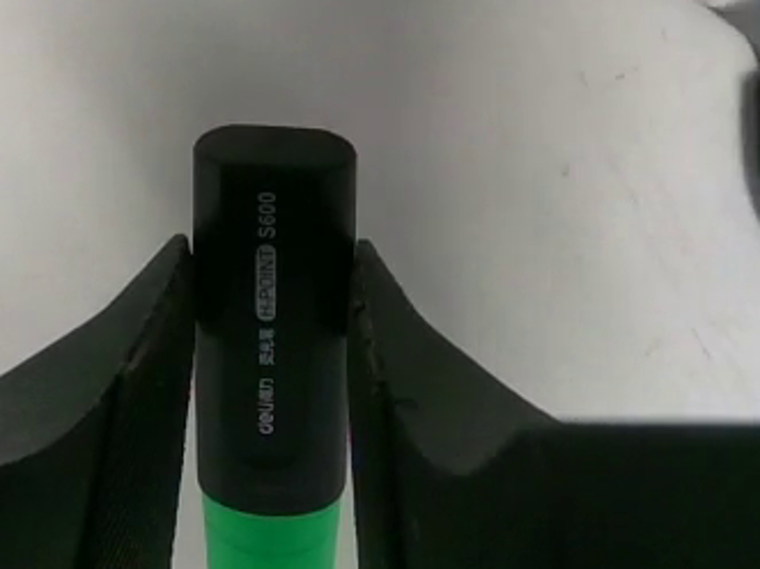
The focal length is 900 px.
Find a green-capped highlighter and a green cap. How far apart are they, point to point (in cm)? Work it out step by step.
Green-capped highlighter: pixel (274, 189), depth ≈ 13.0 cm
Green cap: pixel (269, 563), depth ≈ 16.2 cm
Gap in the image plane ≈ 6.9 cm
Depth gap = 16.2 − 13.0 = 3.2 cm
Total distance = √(gap in the image plane² + depth gap²) = √(6.9² + 3.2²) = 7.6 cm
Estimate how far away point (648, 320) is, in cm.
18.1
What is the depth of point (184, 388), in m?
0.11
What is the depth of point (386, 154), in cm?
17.5
